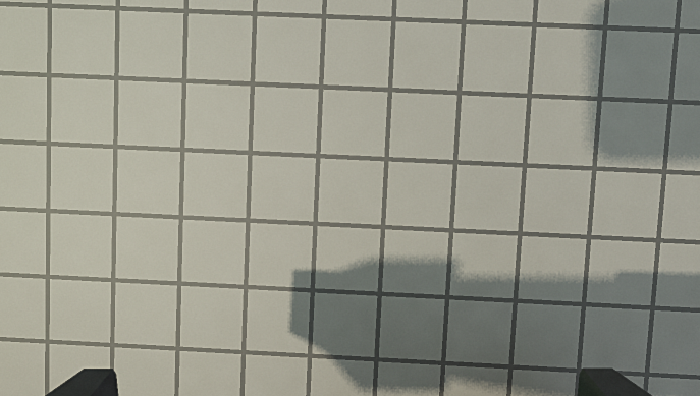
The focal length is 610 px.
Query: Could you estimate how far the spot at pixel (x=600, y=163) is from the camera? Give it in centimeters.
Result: Depth: 17.2 centimeters.
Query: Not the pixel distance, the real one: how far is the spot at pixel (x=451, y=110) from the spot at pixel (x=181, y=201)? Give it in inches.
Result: I'd say 3.2 inches.
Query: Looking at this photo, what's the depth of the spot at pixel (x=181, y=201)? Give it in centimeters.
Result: The spot at pixel (x=181, y=201) sits about 17.5 centimeters away.
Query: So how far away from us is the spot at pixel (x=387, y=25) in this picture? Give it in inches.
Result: Its depth is about 6.7 inches.
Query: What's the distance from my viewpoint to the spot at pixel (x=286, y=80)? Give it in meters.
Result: Roughly 0.172 meters from the viewpoint.
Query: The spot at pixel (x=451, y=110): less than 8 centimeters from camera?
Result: no
